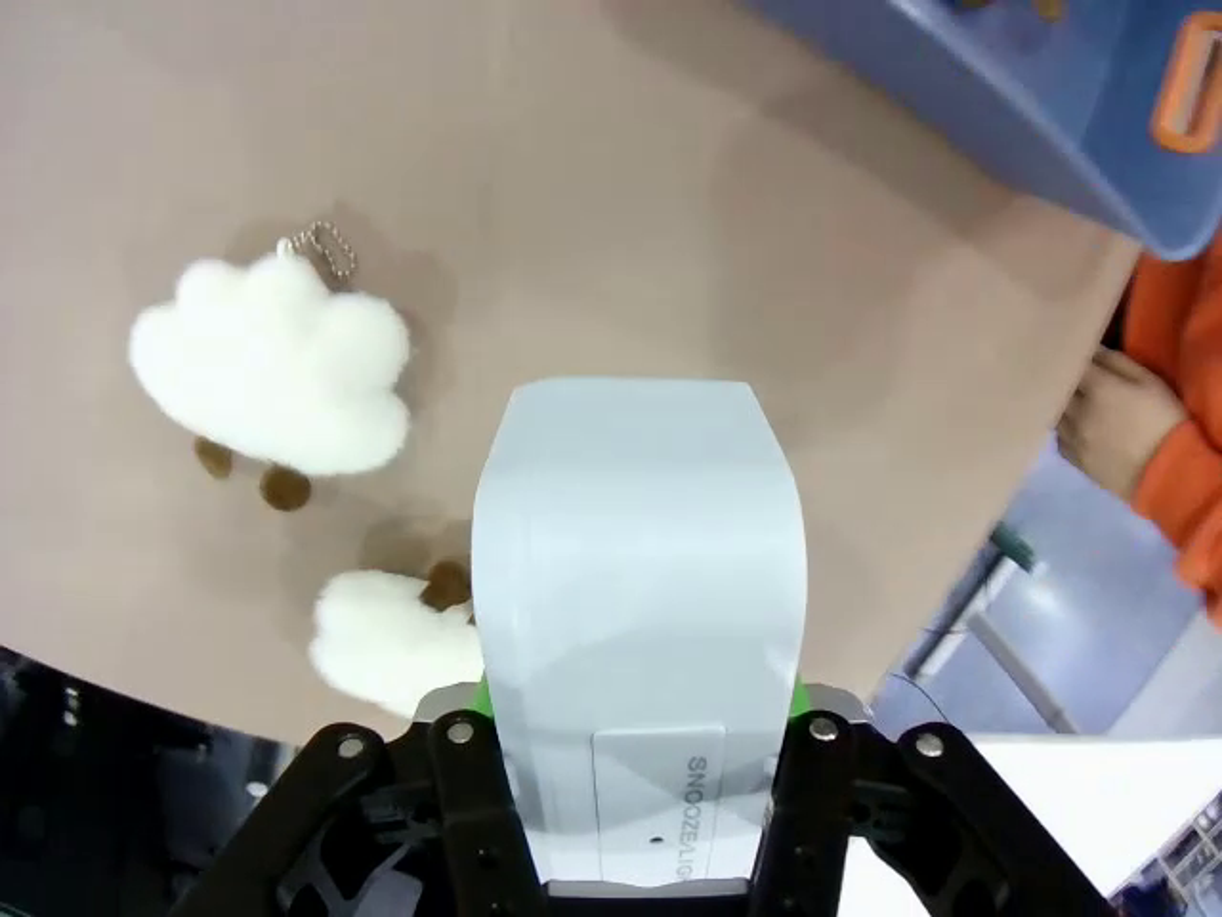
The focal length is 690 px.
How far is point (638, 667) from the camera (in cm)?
9.1
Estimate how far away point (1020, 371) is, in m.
0.305
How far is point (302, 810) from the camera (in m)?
0.082
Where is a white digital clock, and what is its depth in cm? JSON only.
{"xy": [638, 554], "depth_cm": 8.5}
